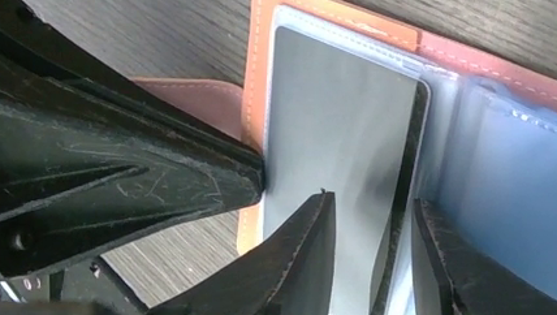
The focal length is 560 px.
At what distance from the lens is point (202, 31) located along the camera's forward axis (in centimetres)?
20.1

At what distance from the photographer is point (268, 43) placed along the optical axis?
0.173 meters

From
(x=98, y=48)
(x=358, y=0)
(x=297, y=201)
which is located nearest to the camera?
(x=358, y=0)

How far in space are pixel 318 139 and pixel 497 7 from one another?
66mm

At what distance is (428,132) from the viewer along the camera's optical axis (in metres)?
0.137

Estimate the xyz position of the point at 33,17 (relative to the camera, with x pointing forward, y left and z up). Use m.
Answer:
(0.175, 0.069, 0.040)

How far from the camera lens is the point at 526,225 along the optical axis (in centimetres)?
12.1

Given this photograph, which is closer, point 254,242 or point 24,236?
point 24,236

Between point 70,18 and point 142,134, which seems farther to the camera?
point 70,18

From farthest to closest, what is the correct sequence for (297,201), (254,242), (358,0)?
(254,242) → (297,201) → (358,0)

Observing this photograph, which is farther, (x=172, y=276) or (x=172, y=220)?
(x=172, y=276)

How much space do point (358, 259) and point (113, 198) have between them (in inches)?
2.97

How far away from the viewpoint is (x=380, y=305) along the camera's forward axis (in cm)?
16.4

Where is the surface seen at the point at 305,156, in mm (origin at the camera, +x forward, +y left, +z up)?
(172, -9, 0)

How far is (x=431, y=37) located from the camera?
133 mm

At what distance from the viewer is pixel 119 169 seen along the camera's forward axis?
0.562 ft

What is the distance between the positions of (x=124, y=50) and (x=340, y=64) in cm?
12.1

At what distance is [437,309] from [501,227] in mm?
54

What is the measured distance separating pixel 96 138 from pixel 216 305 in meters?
0.093

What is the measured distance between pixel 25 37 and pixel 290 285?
0.388ft

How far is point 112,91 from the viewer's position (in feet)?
0.564

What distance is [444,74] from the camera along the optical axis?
0.428 ft

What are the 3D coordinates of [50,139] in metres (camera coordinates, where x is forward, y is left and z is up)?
(0.164, 0.060, 0.005)
